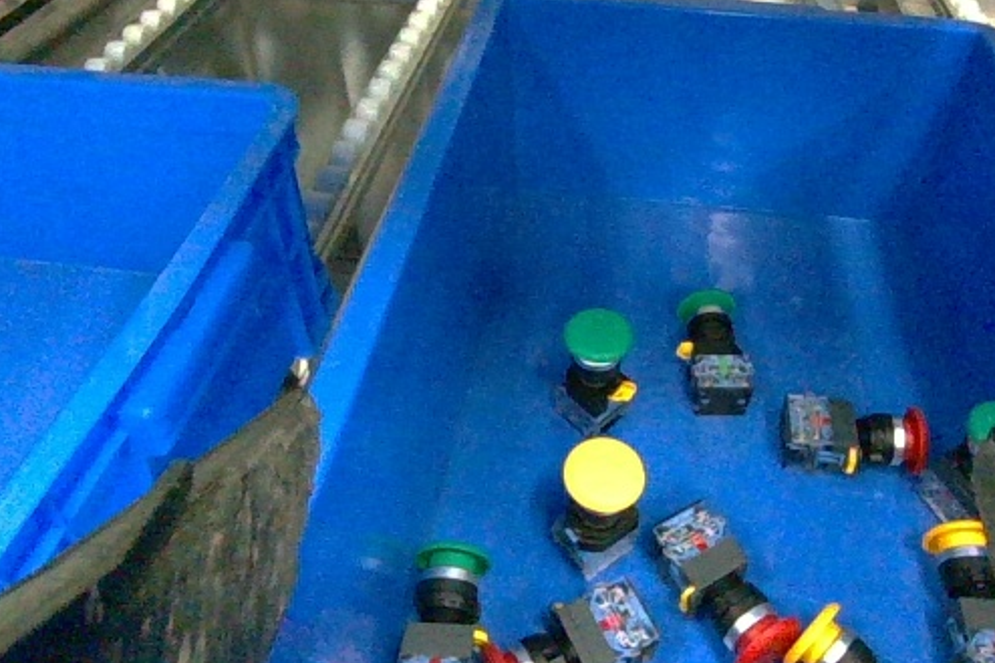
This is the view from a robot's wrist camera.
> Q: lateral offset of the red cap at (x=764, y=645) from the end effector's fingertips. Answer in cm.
8.0 cm right
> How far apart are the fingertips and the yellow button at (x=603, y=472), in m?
0.321 m
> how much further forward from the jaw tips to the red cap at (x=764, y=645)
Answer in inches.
6.0 in
